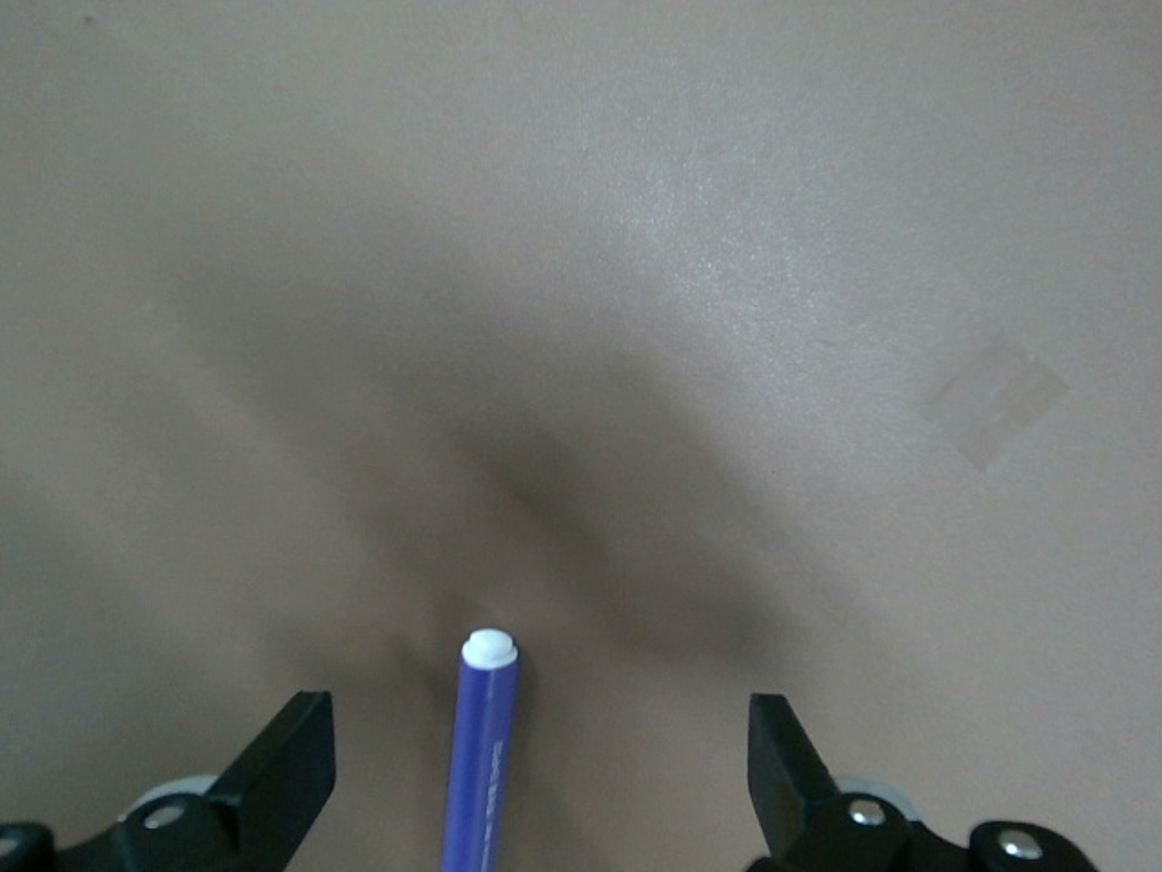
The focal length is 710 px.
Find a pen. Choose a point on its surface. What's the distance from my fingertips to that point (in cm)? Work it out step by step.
Where the fingertips would meet: pixel (542, 710), depth: about 16.4 cm
Pen: pixel (483, 754), depth: about 19.1 cm
Forward = object depth - fingertip depth = 19.1 - 16.4 = 2.7 cm
Right of the fingertips: about -1.8 cm
Down from the fingertips: about 2.2 cm
Total distance = sqrt(forward^2 + right^2 + down^2) = sqrt(2.7^2 + (-1.8)^2 + 2.2^2) = 3.9 cm
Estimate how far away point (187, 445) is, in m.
0.19
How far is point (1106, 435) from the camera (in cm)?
17.3
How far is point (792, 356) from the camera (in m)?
0.18
